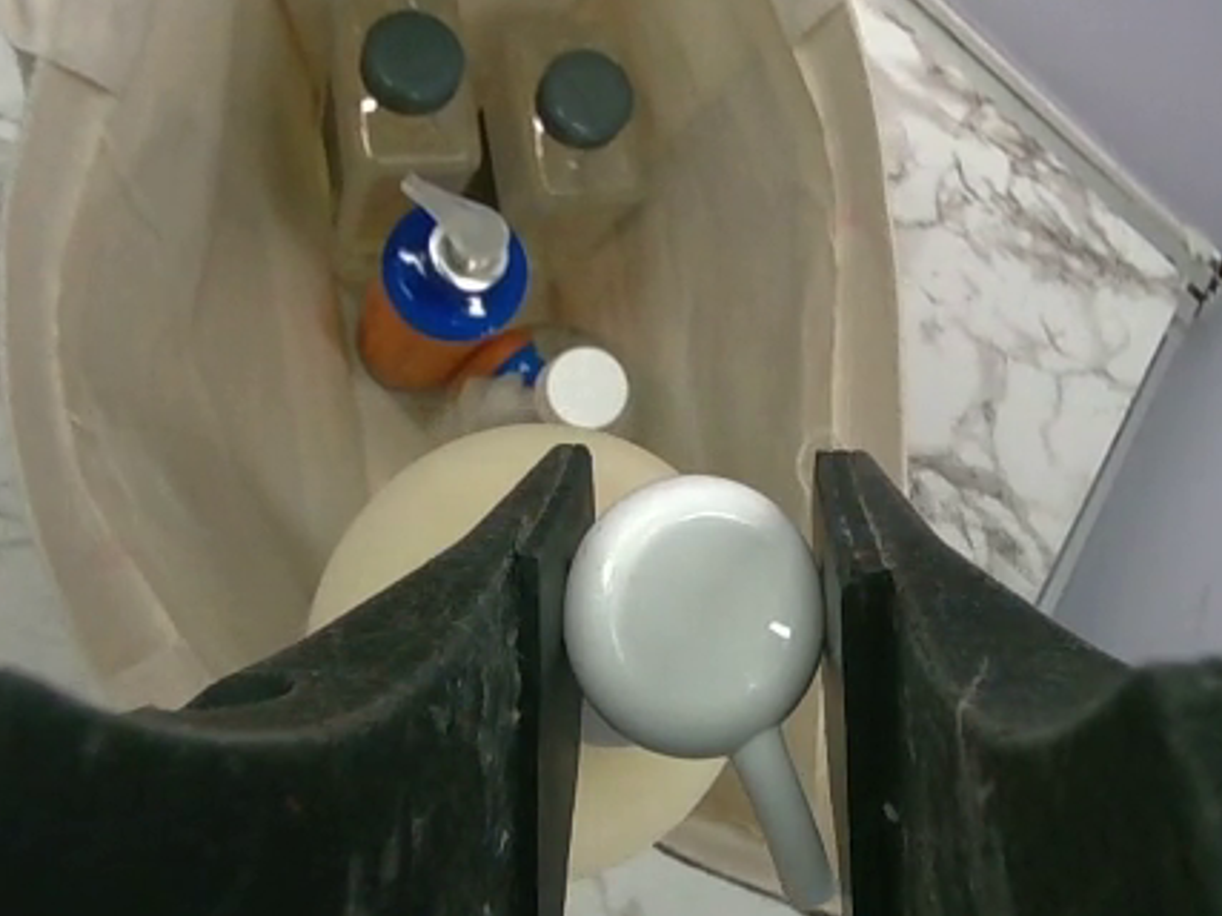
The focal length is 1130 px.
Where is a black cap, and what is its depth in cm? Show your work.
Location: (416, 58)
Edge pixels: (362, 61), (465, 61)
Span in pixels = 465 − 362 = 103 px
Physical span ≈ 3.5 cm
Depth = focal length × physical span / span in pixels = 1130 × 3.5 / 103 = 38.4 cm
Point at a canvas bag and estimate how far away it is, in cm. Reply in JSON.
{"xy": [204, 433], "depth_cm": 34.8}
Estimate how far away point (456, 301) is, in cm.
41.9
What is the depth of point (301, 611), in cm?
39.4
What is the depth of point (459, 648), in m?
0.082
